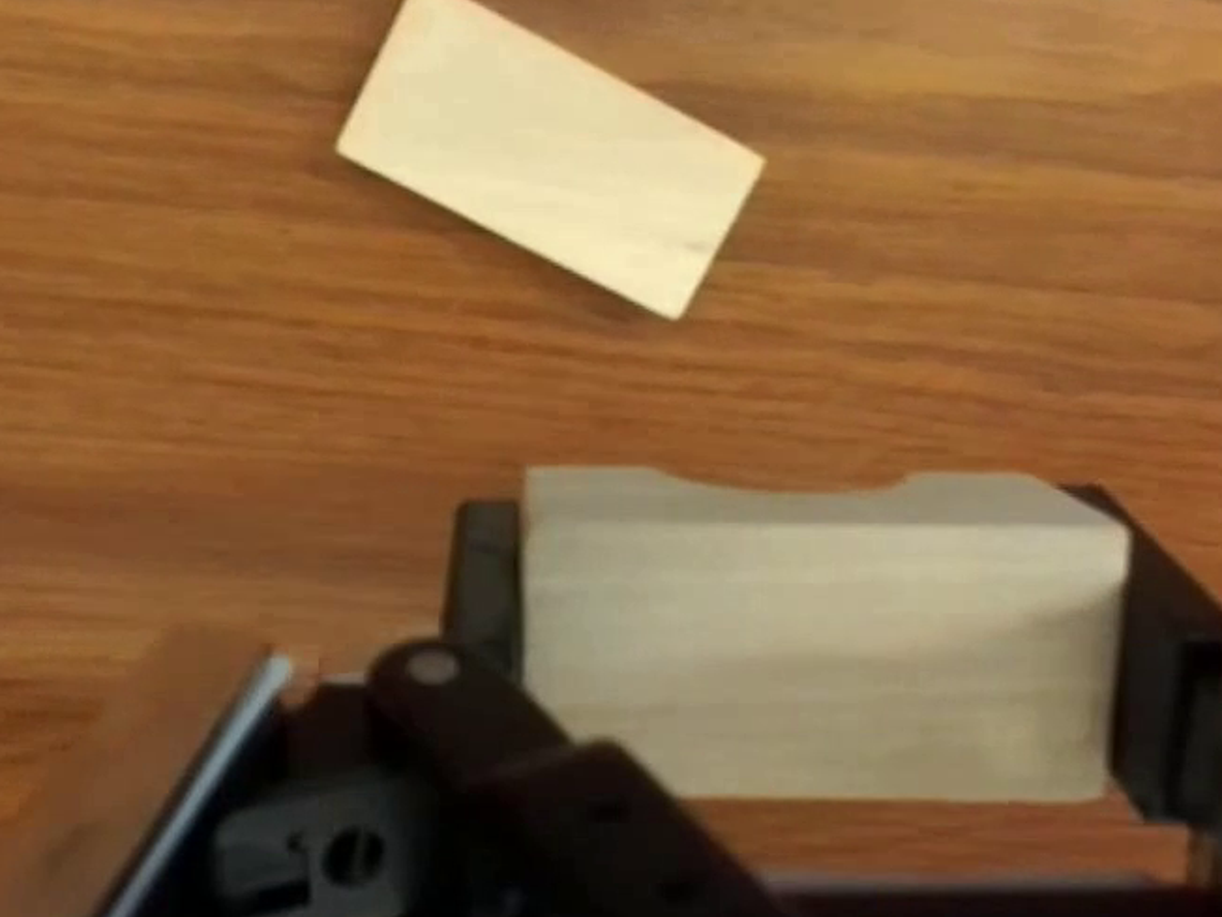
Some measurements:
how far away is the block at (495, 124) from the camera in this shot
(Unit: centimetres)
21.5 cm
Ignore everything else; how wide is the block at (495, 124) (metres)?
0.030 m
